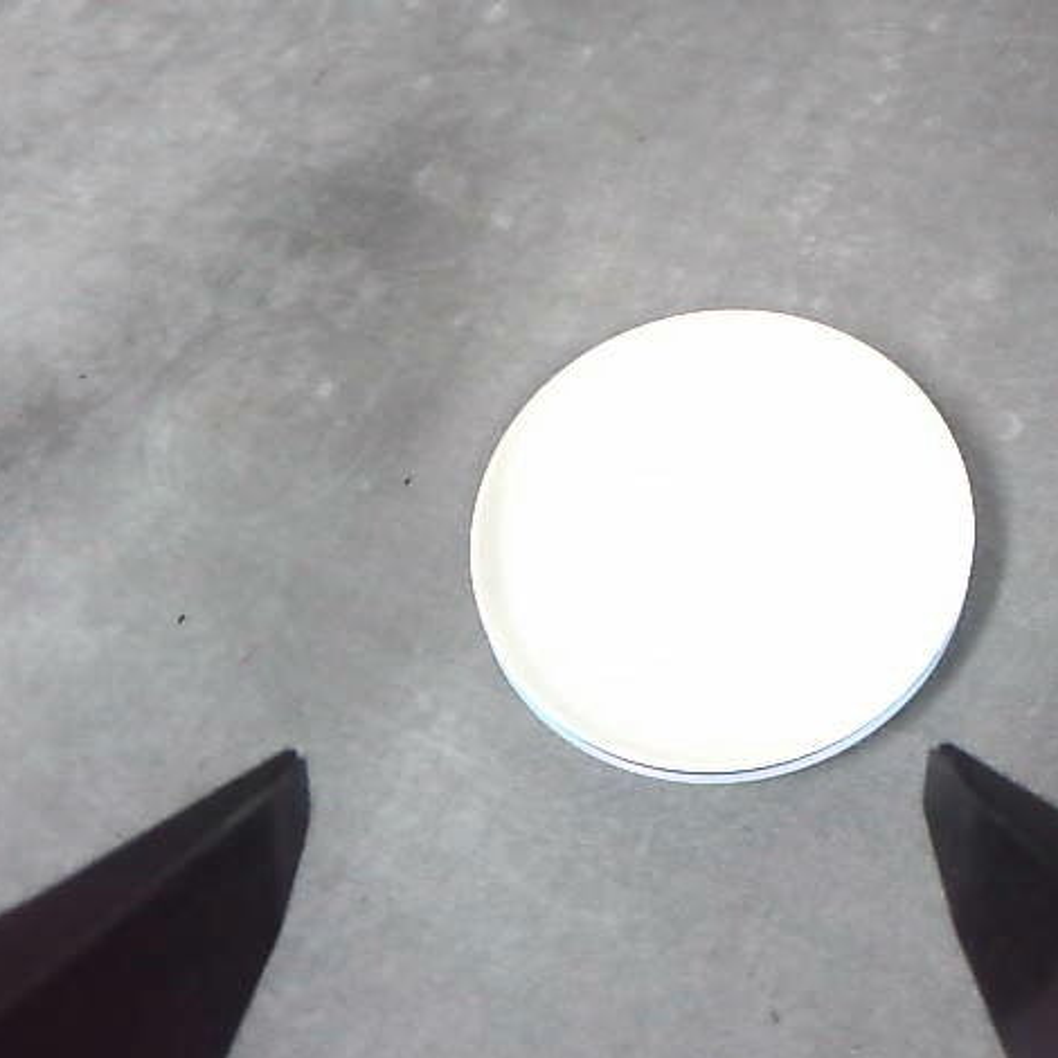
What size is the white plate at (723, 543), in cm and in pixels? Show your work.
True size ~ 20.6 cm
Opposite edges: (471, 547), (973, 547)
Size in pixels = 973 - 471 = 502 px
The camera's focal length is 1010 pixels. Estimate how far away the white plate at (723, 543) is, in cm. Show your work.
Depth = focal length * true size / size in pixels = 1010 * 20.6 / 502 = 41.4 cm
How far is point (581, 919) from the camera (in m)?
0.38
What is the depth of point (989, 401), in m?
0.44
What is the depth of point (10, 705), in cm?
47.0
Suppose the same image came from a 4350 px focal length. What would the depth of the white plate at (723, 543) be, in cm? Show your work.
Depth = focal length * true size / size in pixels = 4350 * 20.6 / 502 = 178.5 cm
